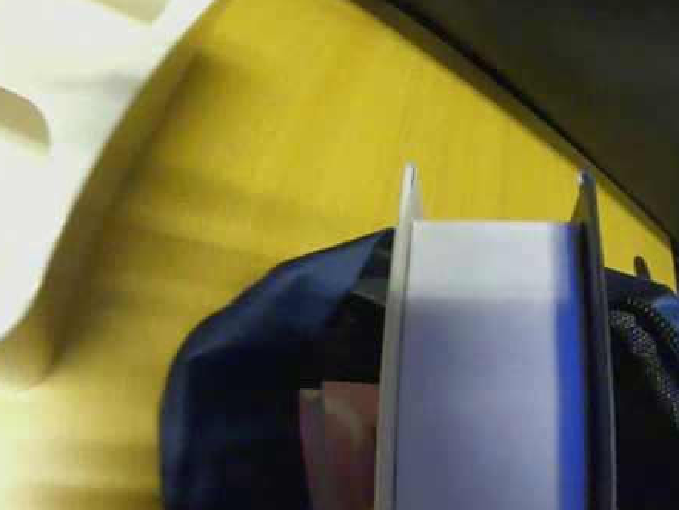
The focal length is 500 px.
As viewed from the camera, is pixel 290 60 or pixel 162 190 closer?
pixel 162 190

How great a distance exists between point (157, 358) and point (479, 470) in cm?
25.8

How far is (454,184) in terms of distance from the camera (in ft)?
1.519

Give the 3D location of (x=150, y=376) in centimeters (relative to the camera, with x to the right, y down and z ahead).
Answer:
(-12.2, 7.9, 28.4)

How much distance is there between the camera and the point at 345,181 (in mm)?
403

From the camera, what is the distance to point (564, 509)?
0.223ft

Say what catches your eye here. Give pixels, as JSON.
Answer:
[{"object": "dark blue fabric schoolbag", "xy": [236, 449]}, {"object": "white plastic slotted bookshelf", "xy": [20, 79]}]

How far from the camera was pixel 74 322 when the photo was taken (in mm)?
271

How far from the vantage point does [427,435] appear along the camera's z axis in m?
0.082

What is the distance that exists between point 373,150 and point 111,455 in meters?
0.335

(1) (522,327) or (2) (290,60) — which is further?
(2) (290,60)

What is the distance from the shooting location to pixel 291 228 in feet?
1.209

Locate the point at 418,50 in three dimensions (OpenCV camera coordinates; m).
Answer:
(0.070, -0.253, 0.493)

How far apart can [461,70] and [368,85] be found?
0.468 ft

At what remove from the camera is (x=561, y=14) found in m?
0.363

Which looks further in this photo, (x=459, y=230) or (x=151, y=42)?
(x=151, y=42)

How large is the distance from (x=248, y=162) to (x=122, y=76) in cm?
22.4

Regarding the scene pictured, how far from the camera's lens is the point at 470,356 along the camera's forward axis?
0.290 ft
